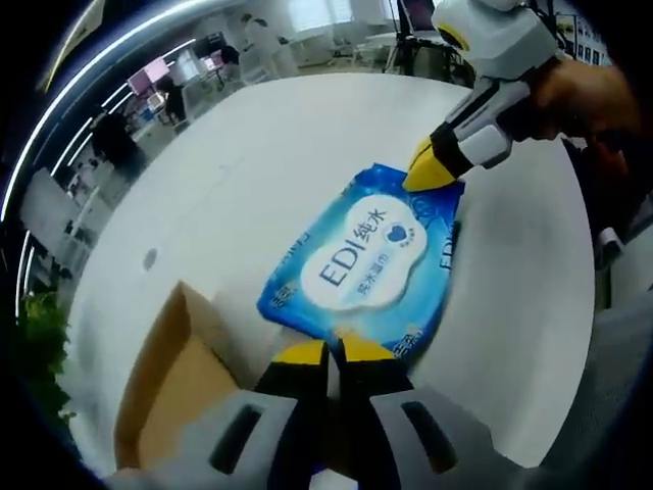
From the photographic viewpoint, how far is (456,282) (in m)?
0.160

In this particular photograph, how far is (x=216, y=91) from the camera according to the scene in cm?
210.0

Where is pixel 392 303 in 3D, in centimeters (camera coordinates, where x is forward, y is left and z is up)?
(13.2, -3.8, -3.9)

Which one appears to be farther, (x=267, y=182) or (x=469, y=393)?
(x=267, y=182)

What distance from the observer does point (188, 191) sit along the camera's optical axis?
1.102ft

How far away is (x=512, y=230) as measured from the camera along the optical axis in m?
0.167

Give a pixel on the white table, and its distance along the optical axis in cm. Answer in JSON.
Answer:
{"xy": [255, 153], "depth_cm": 33.3}

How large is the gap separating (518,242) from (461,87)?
45.4 cm

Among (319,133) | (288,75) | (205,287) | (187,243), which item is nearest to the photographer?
(205,287)

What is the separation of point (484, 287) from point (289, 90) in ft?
2.161

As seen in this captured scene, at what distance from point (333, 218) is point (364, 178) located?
5.3cm

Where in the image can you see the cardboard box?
(168, 383)

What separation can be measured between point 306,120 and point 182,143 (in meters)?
0.506

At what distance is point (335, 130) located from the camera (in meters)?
0.315

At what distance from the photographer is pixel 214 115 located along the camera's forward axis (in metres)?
0.587

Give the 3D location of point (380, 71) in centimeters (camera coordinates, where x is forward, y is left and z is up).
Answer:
(171.3, -48.9, 181.3)

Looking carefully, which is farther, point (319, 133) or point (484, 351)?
point (319, 133)

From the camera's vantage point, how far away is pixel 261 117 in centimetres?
42.5

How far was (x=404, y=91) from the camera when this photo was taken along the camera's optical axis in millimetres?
366
